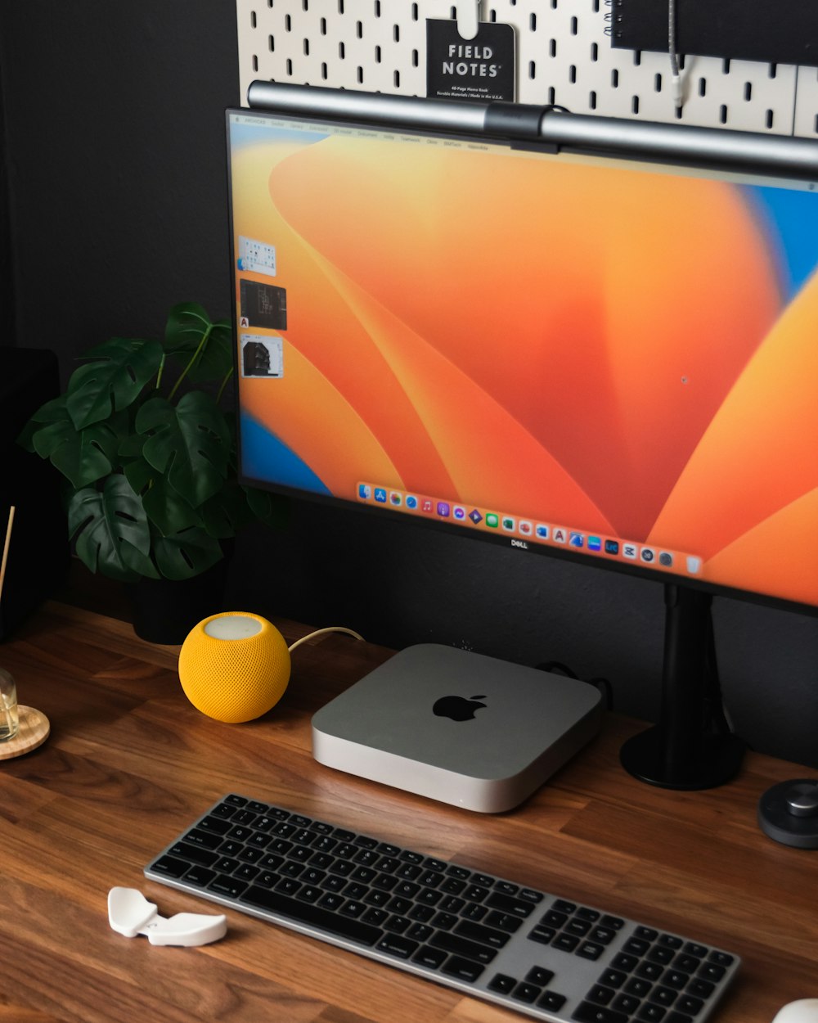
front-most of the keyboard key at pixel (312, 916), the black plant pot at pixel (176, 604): The keyboard key
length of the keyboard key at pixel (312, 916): 10 cm
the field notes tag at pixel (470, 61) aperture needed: 8 cm
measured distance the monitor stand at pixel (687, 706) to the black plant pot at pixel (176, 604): 49 cm
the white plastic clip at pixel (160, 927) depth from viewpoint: 155 cm
